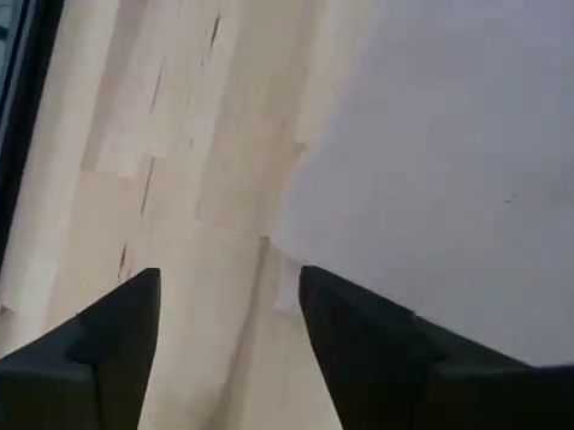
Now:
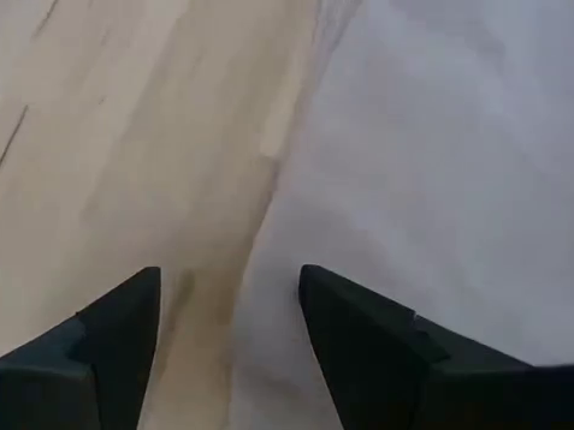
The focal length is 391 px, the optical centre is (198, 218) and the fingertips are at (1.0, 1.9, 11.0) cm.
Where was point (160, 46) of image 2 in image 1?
[220, 94]
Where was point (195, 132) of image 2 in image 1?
[250, 143]
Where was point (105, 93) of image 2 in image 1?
[192, 137]
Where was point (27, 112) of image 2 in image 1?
[154, 161]
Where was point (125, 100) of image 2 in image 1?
[205, 137]
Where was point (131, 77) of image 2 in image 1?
[206, 121]
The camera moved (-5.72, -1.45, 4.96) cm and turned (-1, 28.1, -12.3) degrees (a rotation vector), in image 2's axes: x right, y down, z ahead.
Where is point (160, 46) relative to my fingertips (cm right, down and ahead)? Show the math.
Match in image 1: (220, 94)
Lens distortion: small
With the camera's turn undone = (220, 94) rotated by (1, -28.1, 12.3) degrees = (49, 62)
Parallax in x = 49 − 160 = -111 px
Pixels from centre = 49 − 198 = -149 px
Depth = (focal length × move right − pixels from centre × move ahead) / parallax = (391 × (-5.72) − (-149) × 4.96) / (-111) = (-2236.52 − (-739.04)) / (-111) = -1497.48 / (-111) = 13.5 cm
Right of the camera = (x − centre x) × depth / focal length = (160 − 198) × 13.5 / 391 = -1.3 cm
Down from the camera = (y − centre y) × depth / focal length = (46 − 218) × 13.5 / 391 = -5.9 cm
From the fingertips = (right, down, depth) − fingertips = (-1.3, -5.9, 13.5) − (1.0, 1.9, 11.0) = (-2.3, -7.8, 2.5) cm
Would closing now pinch that exact spot? no
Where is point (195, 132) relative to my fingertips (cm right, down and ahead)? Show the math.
Match in image 1: (250, 143)
Lens distortion: small
With the camera's turn undone = (250, 143) rotated by (1, -28.1, 12.3) degrees = (70, 124)
Parallax in x = 70 − 195 = -125 px
Pixels from centre = 70 − 198 = -128 px
Depth = (focal length × move right − pixels from centre × move ahead) / parallax = (391 × (-5.72) − (-128) × 4.96) / (-125) = (-2236.52 − (-634.88)) / (-125) = -1601.64 / (-125) = 12.8 cm
Right of the camera = (x − centre x) × depth / focal length = (195 − 198) × 12.8 / 391 = -0.1 cm
Down from the camera = (y − centre y) × depth / focal length = (132 − 218) × 12.8 / 391 = -2.8 cm
From the fingertips = (right, down, depth) − fingertips = (-0.1, -2.8, 12.8) − (1.0, 1.9, 11.0) = (-1.1, -4.7, 1.8) cm
Would closing now pinch that exact spot? no
